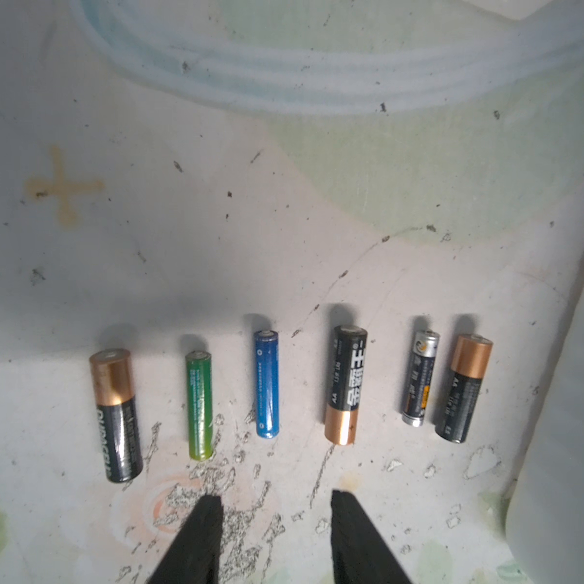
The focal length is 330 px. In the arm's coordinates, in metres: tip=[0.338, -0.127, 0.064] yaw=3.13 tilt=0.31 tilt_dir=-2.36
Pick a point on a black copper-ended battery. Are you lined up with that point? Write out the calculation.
Black copper-ended battery: pixel (118, 428)
Spot straight below the gripper: (253, 409)
Error right in the image ≈ -0.052 m
Error up in the image ≈ 0.001 m
Image right, in the arm's axes = (cos(yaw), sin(yaw)) = (cos(3.13), sin(3.13)) = (-1.000, 0.012)
Image up, in the arm's axes = (-sin(yaw), cos(yaw)) = (-0.012, -1.000)
Move = error right × image right + error up × image up = -0.052 × (-1.000, 0.012) + 0.001 × (-0.012, -1.000) = (0.052, -0.002) m
New position = tip + move = (0.338, -0.127) + (0.052, -0.002) = (0.390, -0.129) m
Length of the move = √(0.052² + (-0.002)²) = 0.052 m
Lined up (within 0.02 m)? 0.052 ≥ 0.02, so no
